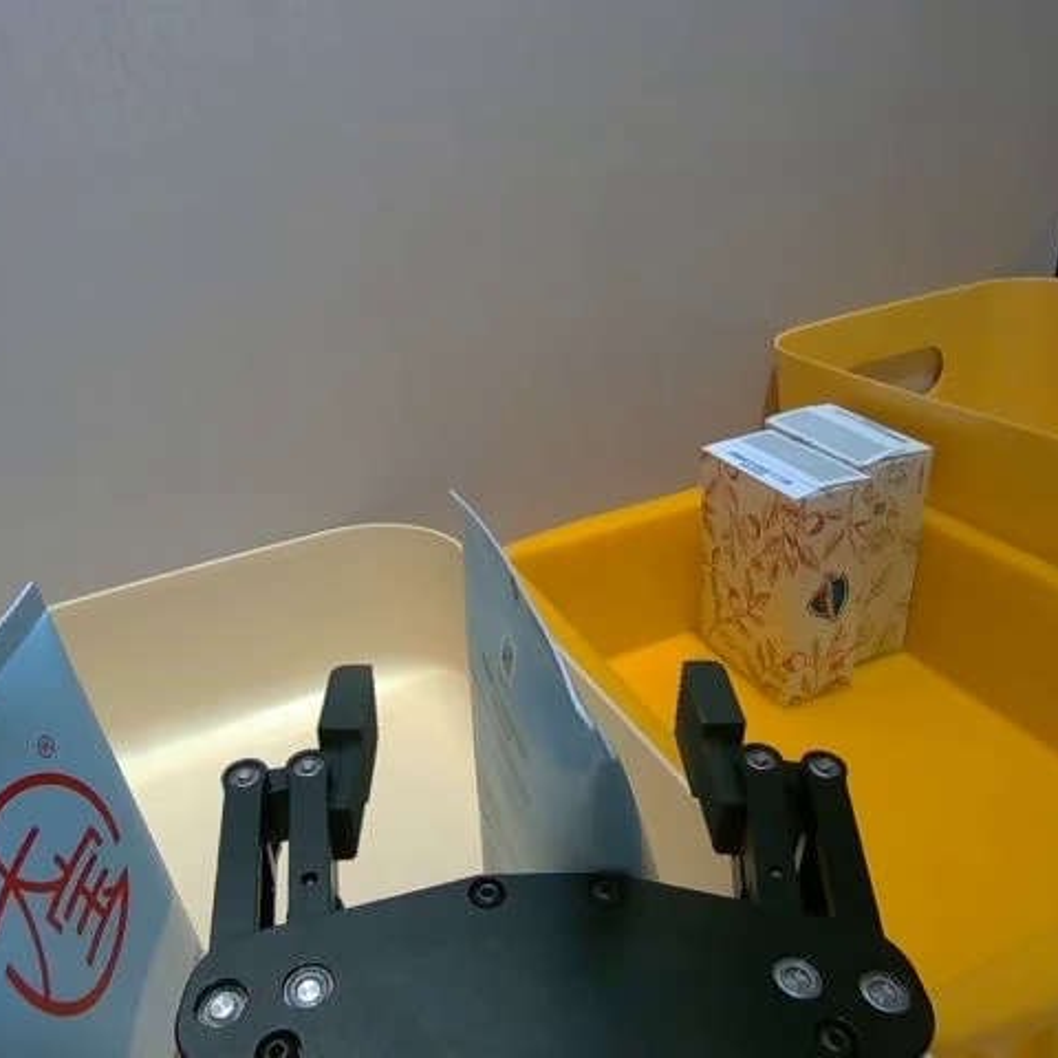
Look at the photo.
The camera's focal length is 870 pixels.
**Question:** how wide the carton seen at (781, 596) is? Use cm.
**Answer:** 6.5

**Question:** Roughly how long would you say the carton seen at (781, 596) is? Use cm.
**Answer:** 11.0

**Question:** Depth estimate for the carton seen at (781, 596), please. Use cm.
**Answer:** 33.9

